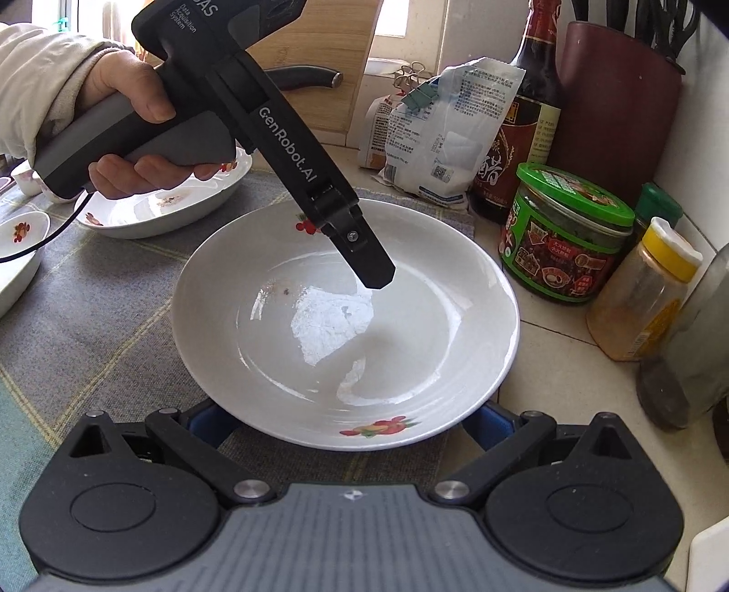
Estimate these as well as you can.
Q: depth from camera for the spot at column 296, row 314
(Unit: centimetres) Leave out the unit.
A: 17.6
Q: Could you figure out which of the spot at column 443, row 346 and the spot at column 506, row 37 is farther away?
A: spot at column 506, row 37
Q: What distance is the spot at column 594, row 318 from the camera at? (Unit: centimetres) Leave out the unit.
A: 20.7
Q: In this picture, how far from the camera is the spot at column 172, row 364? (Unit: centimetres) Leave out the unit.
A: 16.4
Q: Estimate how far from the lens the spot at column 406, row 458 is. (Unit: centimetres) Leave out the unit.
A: 14.1
